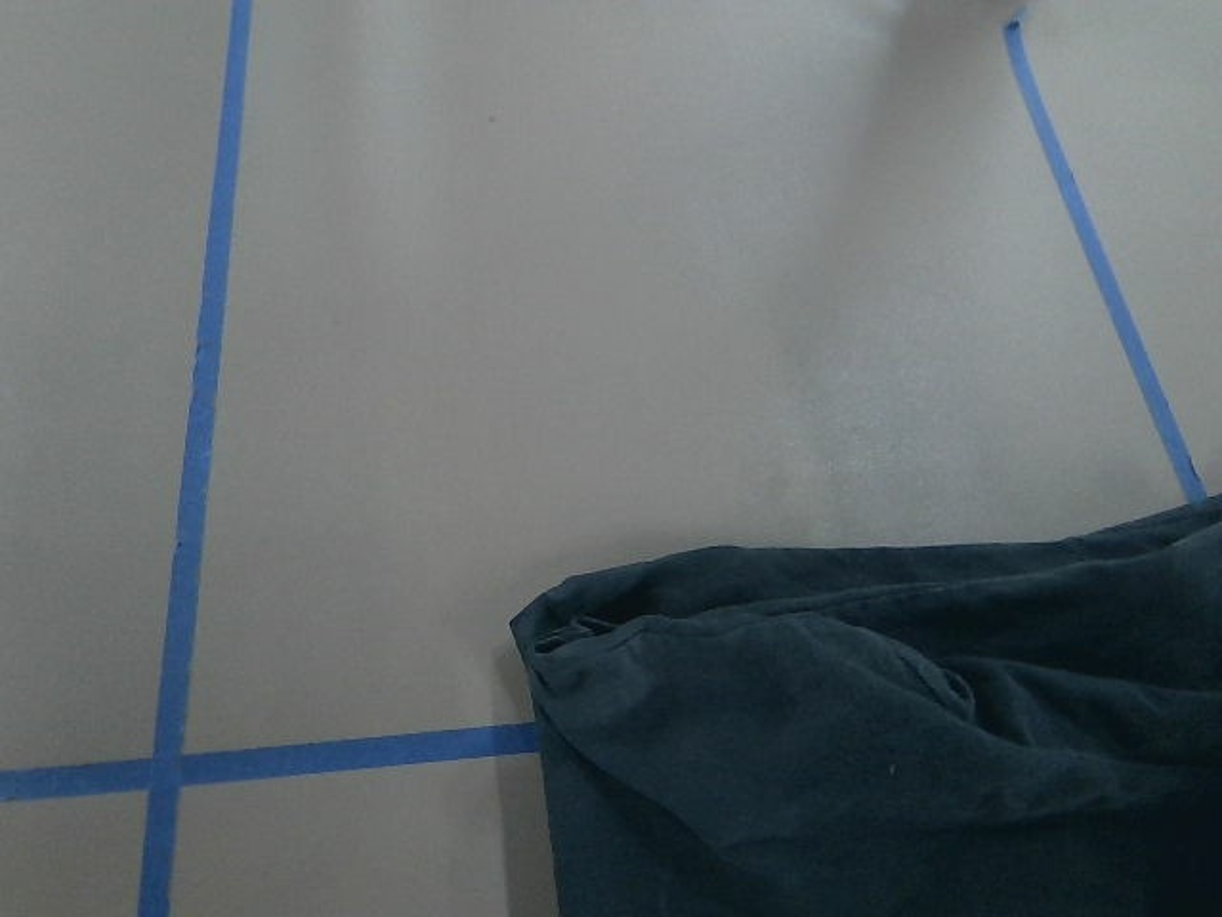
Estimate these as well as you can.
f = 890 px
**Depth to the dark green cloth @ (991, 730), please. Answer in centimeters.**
30.5

